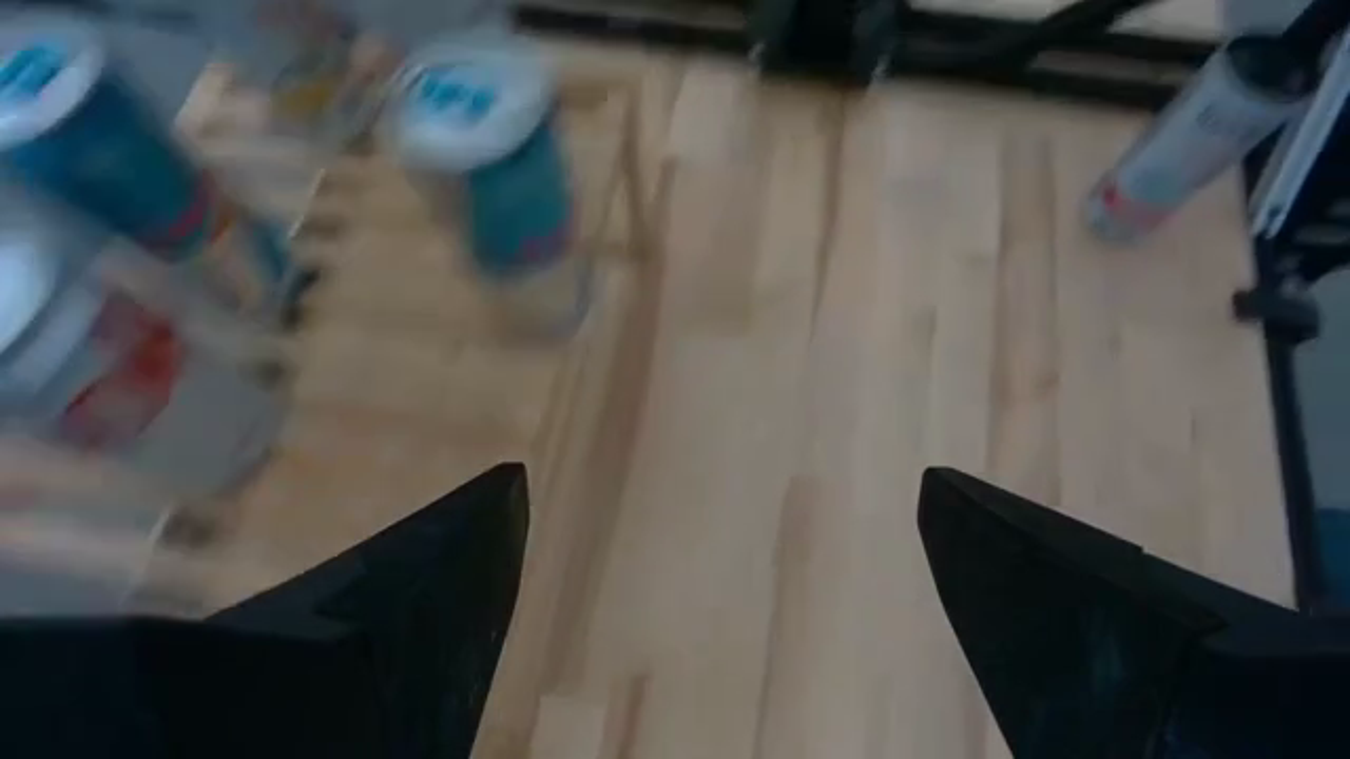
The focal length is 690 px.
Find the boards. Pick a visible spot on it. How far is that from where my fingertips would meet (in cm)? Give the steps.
Where the fingertips would meet: pixel (742, 506), depth ≈ 11.0 cm
Boards: pixel (908, 338), depth ≈ 51.3 cm
Forward = object depth - fingertip depth = 51.3 - 11.0 = 40.3 cm
Right of the fingertips ≈ 16.2 cm
Down from the fingertips ≈ -5.5 cm
Distance = √(forward² + right² + down²) = √(40.3² + 16.2² + (-5.5)²) = 43.8 cm
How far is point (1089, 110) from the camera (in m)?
0.591
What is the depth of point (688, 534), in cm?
46.2
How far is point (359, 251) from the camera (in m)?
0.353
